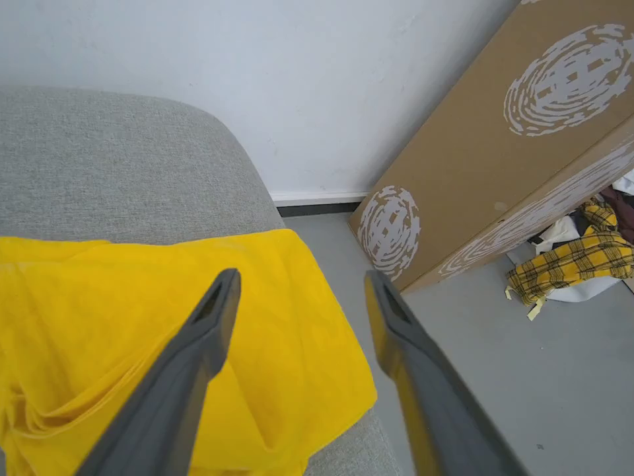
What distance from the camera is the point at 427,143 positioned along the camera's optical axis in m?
0.642

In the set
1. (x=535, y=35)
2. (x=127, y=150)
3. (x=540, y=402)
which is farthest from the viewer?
(x=540, y=402)

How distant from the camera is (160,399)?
0.062 meters

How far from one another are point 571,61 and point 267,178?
0.525 m

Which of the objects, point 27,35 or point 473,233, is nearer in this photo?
point 27,35

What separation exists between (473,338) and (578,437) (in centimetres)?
33.6

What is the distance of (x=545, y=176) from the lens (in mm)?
494

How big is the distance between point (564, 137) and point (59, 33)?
0.656 metres

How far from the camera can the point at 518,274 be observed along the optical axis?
0.996 m

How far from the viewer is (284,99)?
1.755 feet

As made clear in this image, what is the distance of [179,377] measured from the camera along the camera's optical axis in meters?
0.067

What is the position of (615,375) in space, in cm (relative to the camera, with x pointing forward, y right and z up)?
(96.8, 88.7, -40.9)

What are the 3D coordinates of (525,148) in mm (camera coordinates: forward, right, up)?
(508, 320, 138)

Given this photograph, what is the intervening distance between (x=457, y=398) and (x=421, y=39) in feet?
2.031

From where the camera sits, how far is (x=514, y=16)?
49.3 centimetres

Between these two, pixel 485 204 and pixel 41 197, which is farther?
pixel 485 204

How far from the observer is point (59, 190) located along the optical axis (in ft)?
0.726

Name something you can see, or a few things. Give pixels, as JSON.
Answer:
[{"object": "bunched shirt", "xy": [80, 311]}]
